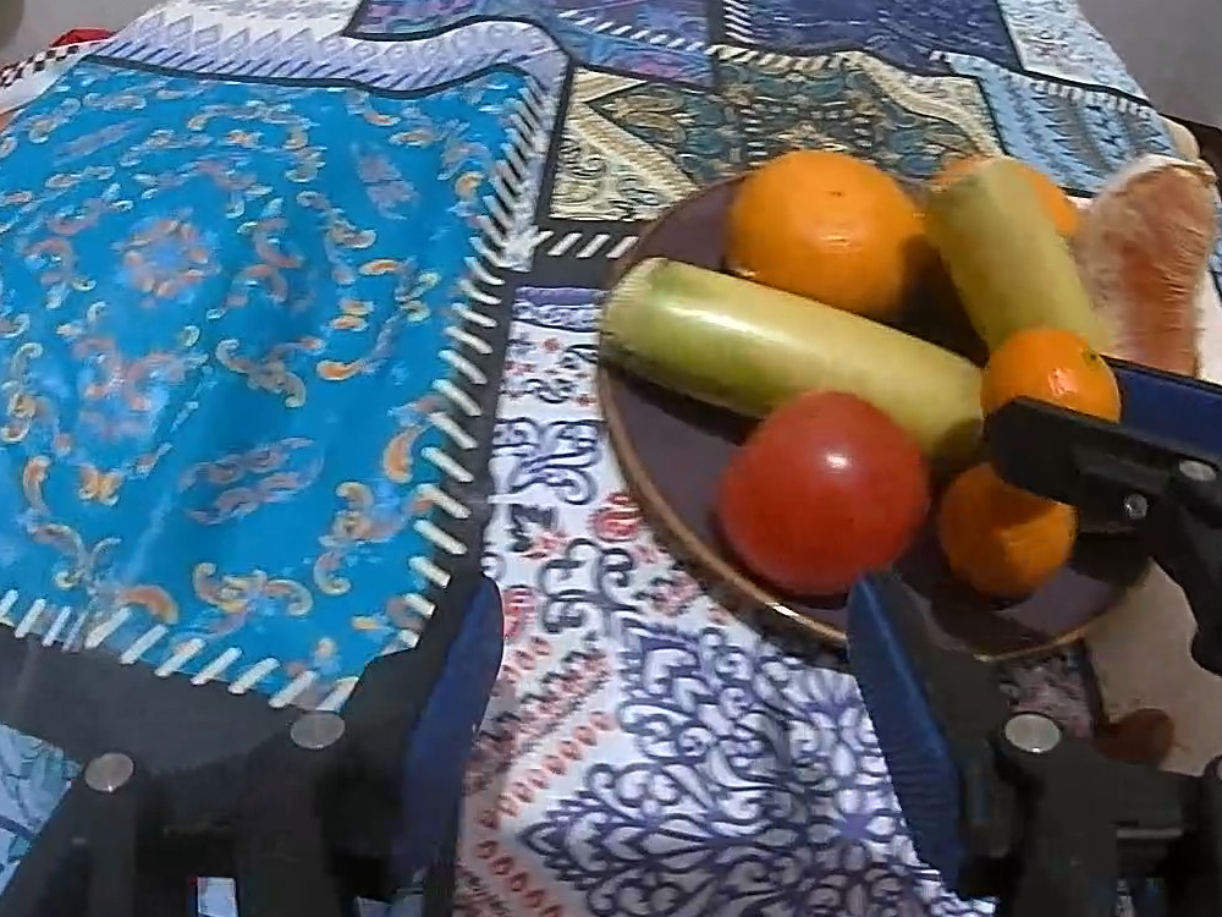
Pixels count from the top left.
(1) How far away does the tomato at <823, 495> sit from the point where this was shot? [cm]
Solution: It's 15.8 centimetres away.
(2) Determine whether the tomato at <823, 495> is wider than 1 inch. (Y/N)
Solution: Y
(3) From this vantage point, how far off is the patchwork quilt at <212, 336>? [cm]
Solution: It's 19.1 centimetres away.
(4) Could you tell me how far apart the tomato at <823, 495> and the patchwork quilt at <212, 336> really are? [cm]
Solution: Best guess: 17.6 centimetres.
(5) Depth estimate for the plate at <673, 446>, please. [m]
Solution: 0.199 metres from the camera.
